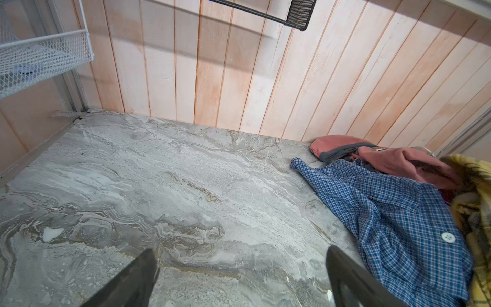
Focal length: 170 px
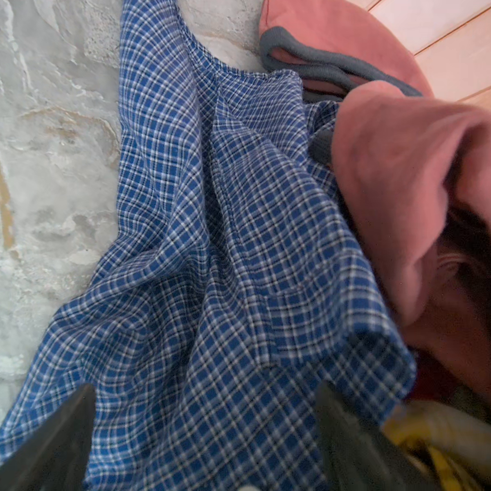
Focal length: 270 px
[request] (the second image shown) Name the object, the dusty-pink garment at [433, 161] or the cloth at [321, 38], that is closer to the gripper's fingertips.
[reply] dusty-pink garment
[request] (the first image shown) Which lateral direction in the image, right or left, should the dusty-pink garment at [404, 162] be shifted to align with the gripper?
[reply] left
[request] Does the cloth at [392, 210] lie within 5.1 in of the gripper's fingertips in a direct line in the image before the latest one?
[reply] no
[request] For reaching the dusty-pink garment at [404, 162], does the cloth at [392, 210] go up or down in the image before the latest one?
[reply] up
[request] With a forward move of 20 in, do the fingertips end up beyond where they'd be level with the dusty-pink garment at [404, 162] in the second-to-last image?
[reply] yes
